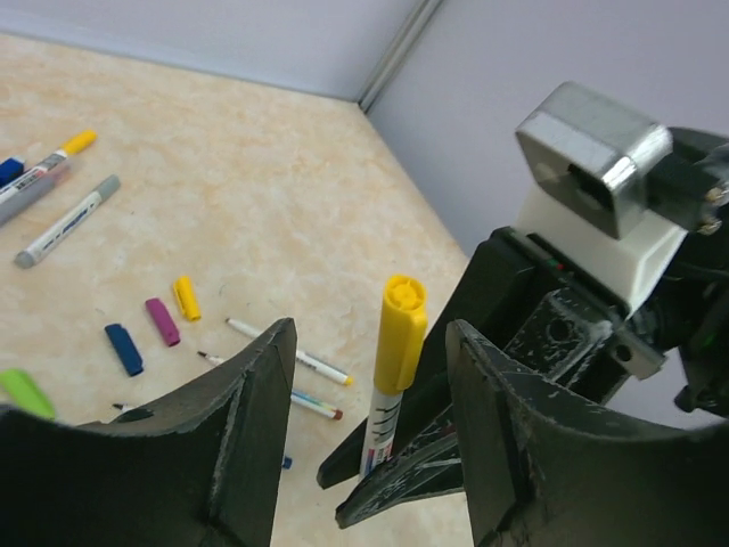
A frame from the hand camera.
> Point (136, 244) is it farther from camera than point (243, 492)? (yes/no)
Yes.
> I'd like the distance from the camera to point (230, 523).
~0.082 m.
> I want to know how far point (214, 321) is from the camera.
~0.391 m.
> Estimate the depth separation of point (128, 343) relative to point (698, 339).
~0.102 m.
